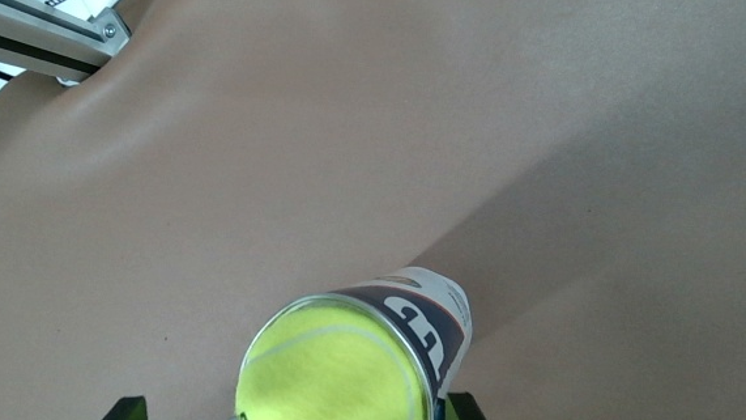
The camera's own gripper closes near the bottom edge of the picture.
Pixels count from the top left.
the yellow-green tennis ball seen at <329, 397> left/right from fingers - Right 0.010 m.
